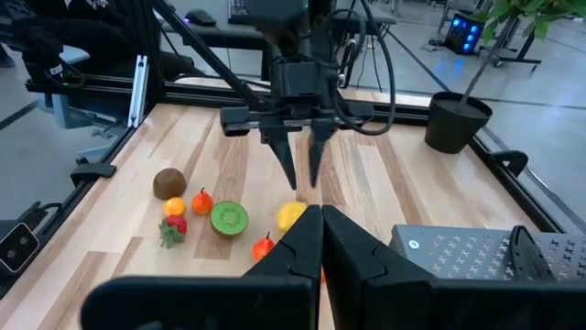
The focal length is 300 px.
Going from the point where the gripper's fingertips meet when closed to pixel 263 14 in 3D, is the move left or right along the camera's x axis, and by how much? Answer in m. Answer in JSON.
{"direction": "left", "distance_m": 0.040}

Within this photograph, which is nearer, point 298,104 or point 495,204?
point 298,104

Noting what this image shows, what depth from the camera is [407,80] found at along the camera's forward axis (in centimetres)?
350.5

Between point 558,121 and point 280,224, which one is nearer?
point 280,224

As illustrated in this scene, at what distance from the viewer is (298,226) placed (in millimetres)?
84

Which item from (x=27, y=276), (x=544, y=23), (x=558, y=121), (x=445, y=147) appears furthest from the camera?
(x=558, y=121)

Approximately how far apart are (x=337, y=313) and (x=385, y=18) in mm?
1180

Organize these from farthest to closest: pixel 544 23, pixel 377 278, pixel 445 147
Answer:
1. pixel 445 147
2. pixel 544 23
3. pixel 377 278

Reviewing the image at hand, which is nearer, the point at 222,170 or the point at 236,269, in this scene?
the point at 236,269

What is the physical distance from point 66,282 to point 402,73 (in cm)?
390.6

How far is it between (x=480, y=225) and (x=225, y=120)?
1.428 ft

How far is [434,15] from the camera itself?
588.8 cm

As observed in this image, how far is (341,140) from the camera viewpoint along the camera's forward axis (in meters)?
0.642

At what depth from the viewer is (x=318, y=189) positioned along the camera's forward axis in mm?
510

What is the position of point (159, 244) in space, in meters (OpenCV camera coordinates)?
(-0.176, 0.103, 0.391)

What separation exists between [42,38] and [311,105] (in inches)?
25.25

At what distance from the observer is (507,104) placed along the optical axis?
3239 millimetres

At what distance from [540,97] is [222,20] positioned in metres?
4.025

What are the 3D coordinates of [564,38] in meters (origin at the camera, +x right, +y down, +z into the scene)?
(4.747, -2.231, 5.164)

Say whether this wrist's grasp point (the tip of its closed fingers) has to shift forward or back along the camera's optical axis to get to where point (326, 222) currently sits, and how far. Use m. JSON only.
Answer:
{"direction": "back", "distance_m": 0.021}

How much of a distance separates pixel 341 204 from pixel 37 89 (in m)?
0.721

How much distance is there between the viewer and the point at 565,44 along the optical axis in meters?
5.280

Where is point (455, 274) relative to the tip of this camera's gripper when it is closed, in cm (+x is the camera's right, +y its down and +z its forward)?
(12.2, 6.9, 13.1)

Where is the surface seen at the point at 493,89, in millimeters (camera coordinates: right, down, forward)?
(2424, -931, 3552)

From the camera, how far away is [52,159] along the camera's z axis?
167.1 cm

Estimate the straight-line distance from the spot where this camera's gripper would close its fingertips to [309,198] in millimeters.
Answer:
382

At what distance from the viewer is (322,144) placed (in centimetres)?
35.2
